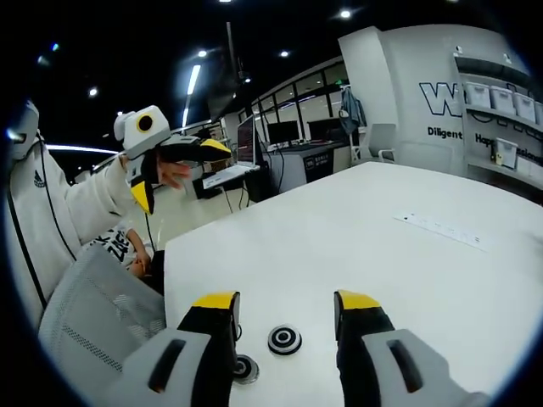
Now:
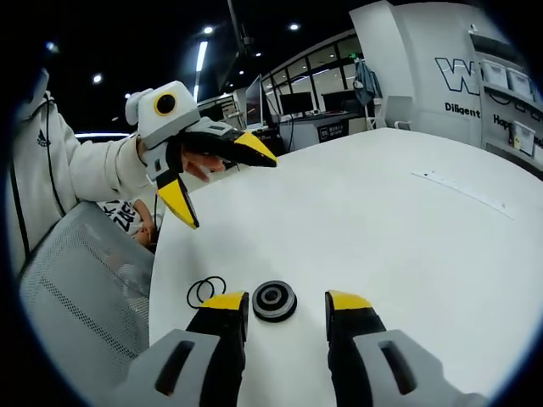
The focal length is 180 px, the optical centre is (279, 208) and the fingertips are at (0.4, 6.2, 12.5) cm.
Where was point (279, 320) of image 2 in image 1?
[289, 353]
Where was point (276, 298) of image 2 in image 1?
[286, 338]
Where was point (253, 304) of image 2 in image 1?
[268, 342]
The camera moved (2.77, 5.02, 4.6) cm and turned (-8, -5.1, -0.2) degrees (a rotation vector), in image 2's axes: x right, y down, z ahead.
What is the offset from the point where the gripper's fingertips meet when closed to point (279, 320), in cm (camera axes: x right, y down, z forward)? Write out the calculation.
Match in image 1: (289, 353)
Lens distortion: too large to triangulate
Depth ≈ 14.5 cm
Right of the camera ≈ 0.0 cm
Down from the camera ≈ 10.5 cm
Offset = (right, down, depth) - fingertips = (0.0, 10.5, 14.5) - (0.4, 6.2, 12.5) = (-0.4, 4.3, 2.0) cm
Between the fingers? no
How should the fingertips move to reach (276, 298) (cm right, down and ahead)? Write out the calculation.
Match in image 1: (286, 338)
Lens distortion: noticeable, but triangulation still works here
Corrected for the turn = (286, 338) rotated by (8, 5.1, 0.2) degrees = (301, 304)
Shift in x = 301 - 276 = 25 px
Pixels from centre = 301 - 279 = 22 px
Depth = (focal length · move right - pixels from centre · move ahead) / shift = (180 · 2.77 - 22 · 4.6) / 25 = (498.6 - 101.2) / 25 = 397.4 / 25 = 15.9 cm
Right of the camera ≈ -0.3 cm
Down from the camera ≈ 8.7 cm
Offset = (right, down, depth) - fingertips = (-0.3, 8.7, 15.9) - (0.4, 6.2, 12.5) = (-0.7, 2.5, 3.4) cm
Between the fingers? no
